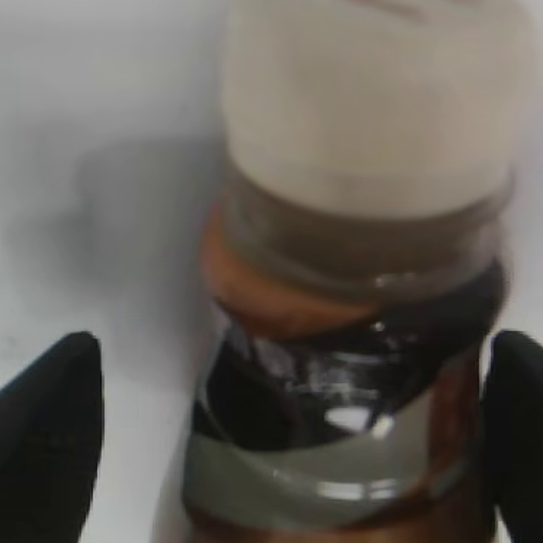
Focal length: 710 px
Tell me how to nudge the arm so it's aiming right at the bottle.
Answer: 0.3 inches to the right / 1.4 inches up
